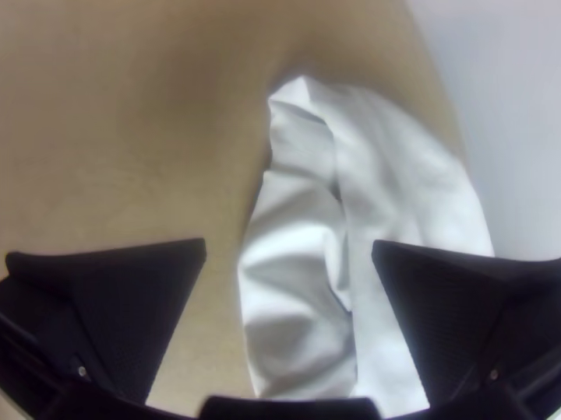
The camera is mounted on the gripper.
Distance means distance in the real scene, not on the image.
Distance, the spot at pixel [64, 220] to the spot at pixel [161, 316]? Approx. 90 mm.
How far is the spot at pixel [130, 131] from me, looking through this camera? Approx. 136 mm.
From the camera, how far is the spot at pixel [291, 208]? Approx. 137 mm.
Length of the straight line joining the spot at pixel [186, 33] and the spot at pixel [291, 208]? Approx. 156 mm.
quick check: the spot at pixel [64, 220] or the spot at pixel [153, 39] closer to cam? The spot at pixel [64, 220].
Work out how far the spot at pixel [396, 15] is from the camera's viewpoint. Approx. 391 mm.
I need to know: is the spot at pixel [161, 316] nearer the camera than the spot at pixel [186, 33] is? Yes.
